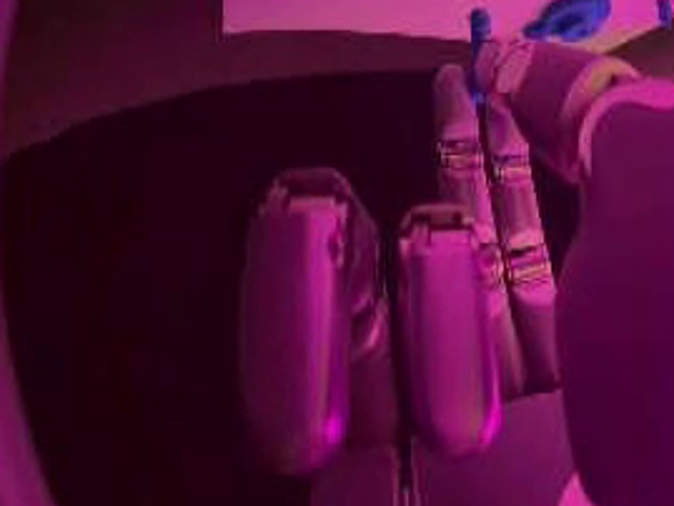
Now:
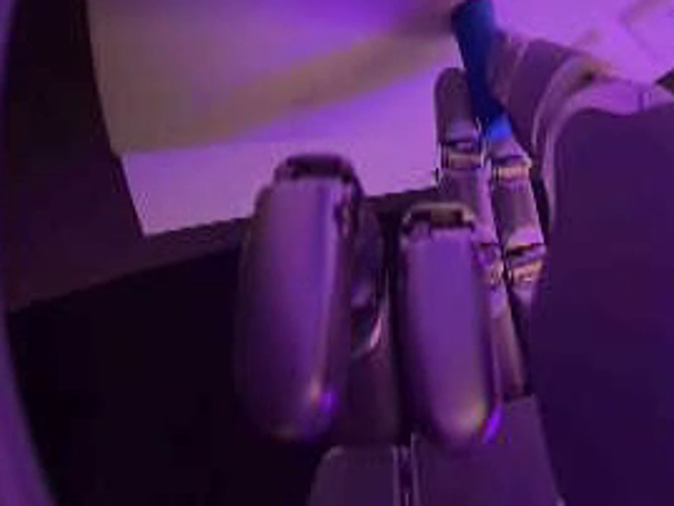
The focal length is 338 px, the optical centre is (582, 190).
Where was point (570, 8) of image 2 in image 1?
out of view
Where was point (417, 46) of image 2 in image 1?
out of view
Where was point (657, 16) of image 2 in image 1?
out of view
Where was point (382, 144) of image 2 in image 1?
out of view
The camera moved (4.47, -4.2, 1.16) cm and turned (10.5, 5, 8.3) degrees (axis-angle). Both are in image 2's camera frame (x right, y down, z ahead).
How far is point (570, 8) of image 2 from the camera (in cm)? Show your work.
Match in image 1: out of view, so can't triangulate
Depth ≈ 16.5 cm
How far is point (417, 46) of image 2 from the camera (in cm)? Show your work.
Match in image 1: out of view, so can't triangulate
Depth ≈ 13.4 cm
